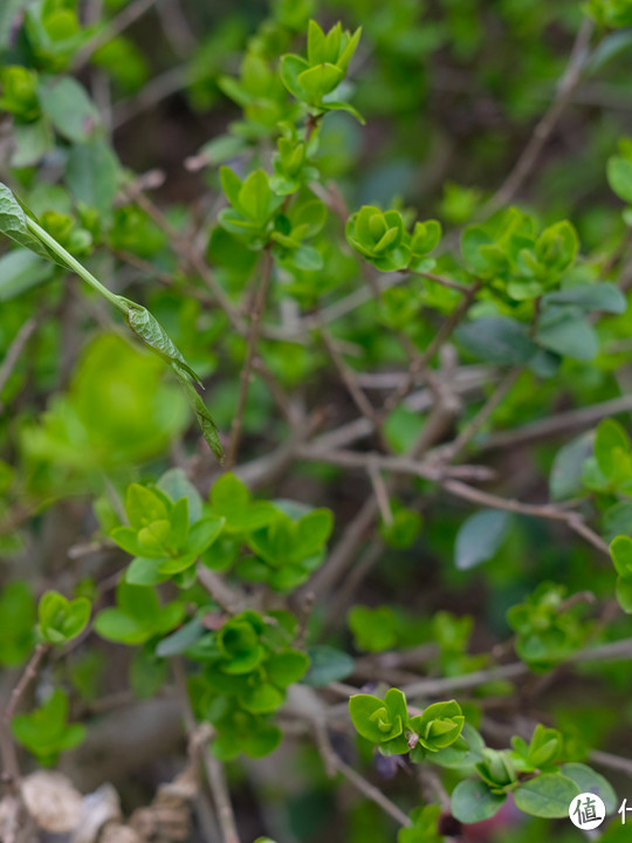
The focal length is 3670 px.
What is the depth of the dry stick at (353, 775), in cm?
108.3
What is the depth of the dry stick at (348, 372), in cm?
112.4
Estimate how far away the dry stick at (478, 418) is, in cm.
110.4
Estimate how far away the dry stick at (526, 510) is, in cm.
108.8
